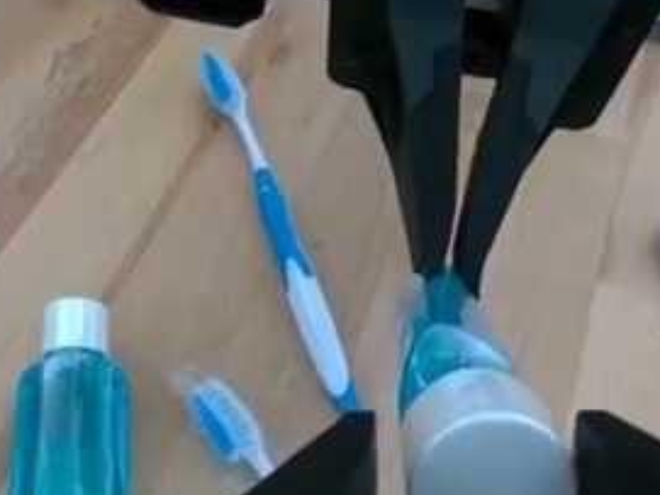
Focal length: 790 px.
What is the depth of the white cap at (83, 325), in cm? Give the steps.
Real span ≈ 2.1 cm
Endpoints: (45, 325), (108, 325)
Span in the image = 108 - 45 = 63 px
Depth = focal length * real span / span in the image = 790 * 2.1 / 63 = 26.3 cm
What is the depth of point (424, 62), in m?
0.167
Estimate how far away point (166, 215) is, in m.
0.328
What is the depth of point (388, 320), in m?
0.329
